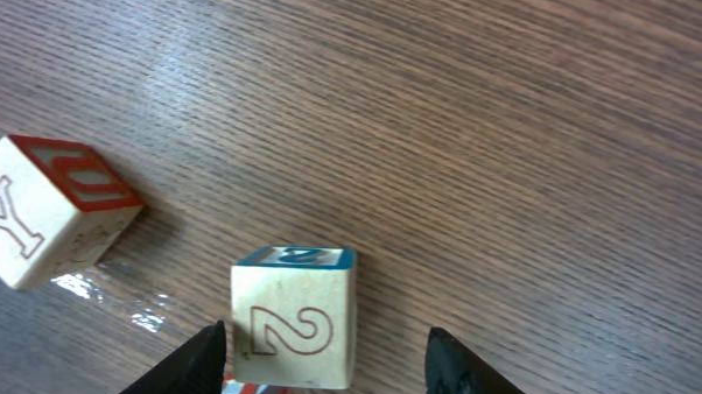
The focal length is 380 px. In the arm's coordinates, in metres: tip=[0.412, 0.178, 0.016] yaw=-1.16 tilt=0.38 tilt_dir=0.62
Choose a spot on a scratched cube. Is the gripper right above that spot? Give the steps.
Scratched cube: at (47, 206)
Spot straight below the gripper: (324, 345)
Error right in the picture ≈ -0.072 m
Error up in the picture ≈ 0.035 m
Picture right, in the arm's axes = (cos(yaw), sin(yaw)) = (cos(-1.16), sin(-1.16)) = (0.399, -0.917)
Picture up, in the arm's axes = (-sin(yaw), cos(yaw)) = (0.917, 0.399)
Move = error right * picture right + error up * picture up = -0.072 * (0.399, -0.917) + 0.035 * (0.917, 0.399) = (0.003, 0.080) m
Target = tip + move = (0.412, 0.178) + (0.003, 0.080) = (0.415, 0.258) m
Length of the move = sqrt(0.003^2 + 0.080^2) = 0.080 m
Lined up (within 0.02 m)? 0.080 >= 0.02, so no
